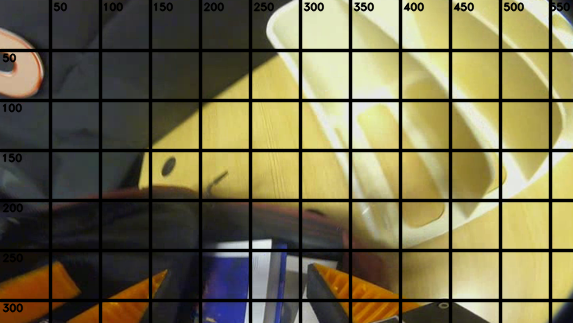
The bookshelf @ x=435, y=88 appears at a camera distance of 27 centimeters.
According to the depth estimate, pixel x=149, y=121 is 54 centimeters from the camera.
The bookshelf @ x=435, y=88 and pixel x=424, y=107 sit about 3 centimeters from each other.
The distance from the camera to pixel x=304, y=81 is 18 centimeters.
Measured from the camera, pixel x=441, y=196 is 23 centimeters away.
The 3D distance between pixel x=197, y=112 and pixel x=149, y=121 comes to 12 centimeters.
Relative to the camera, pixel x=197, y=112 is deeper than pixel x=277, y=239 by 31 centimeters.
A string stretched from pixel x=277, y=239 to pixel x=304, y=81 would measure 18 centimeters.
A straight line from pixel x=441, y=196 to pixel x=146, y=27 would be 47 centimeters long.
